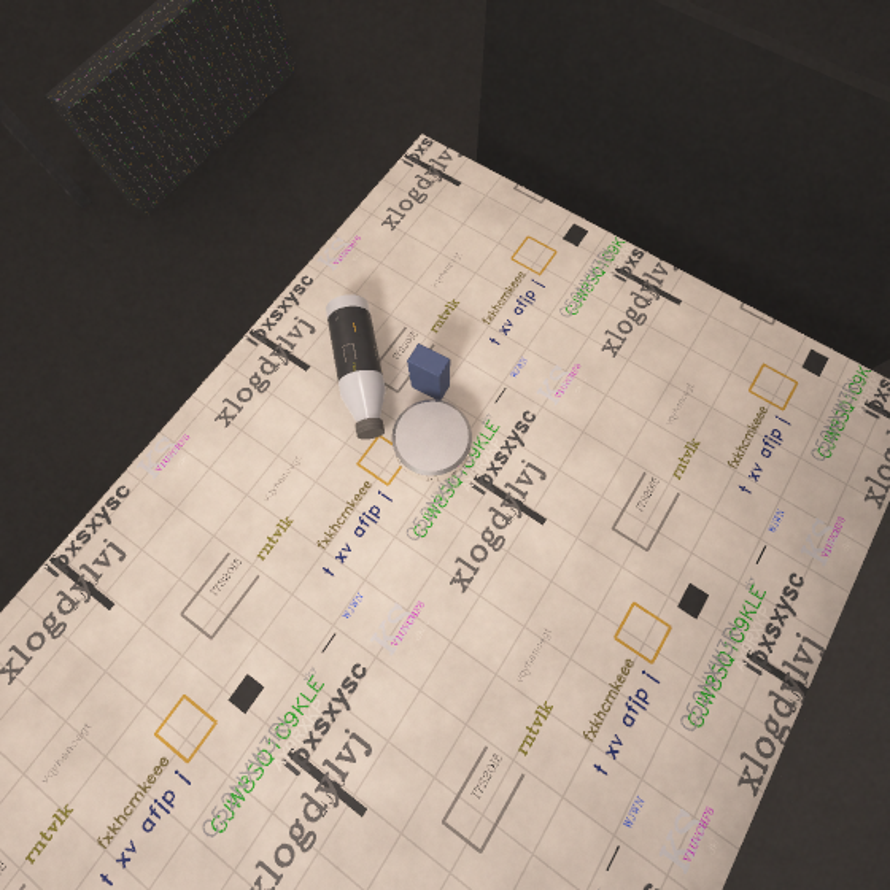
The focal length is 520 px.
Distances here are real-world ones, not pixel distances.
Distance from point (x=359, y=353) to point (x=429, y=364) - 82 millimeters
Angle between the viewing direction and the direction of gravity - 17°
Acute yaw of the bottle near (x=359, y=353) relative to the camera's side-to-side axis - 78°
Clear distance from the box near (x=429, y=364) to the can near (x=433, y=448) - 10 millimeters
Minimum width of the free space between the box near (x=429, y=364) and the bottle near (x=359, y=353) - 29 millimeters
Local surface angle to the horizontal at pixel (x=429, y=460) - 0°
